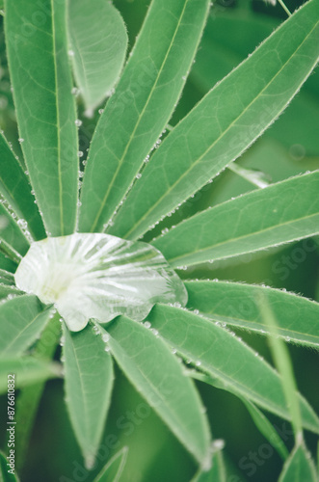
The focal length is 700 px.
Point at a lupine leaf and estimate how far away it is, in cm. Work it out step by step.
Location: (162, 384)
Edge pixels: (116, 320), (208, 463)
Size in pixels = √((208 − 116)² + (463 − 320)²) = 170 px
Real size ≈ 1.9 cm
Depth = focal length × real size / size in pixels = 700 × 1.9 / 170 = 7.8 cm
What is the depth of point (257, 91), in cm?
9.5
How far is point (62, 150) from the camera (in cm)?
9.6
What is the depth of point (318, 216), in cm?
9.8
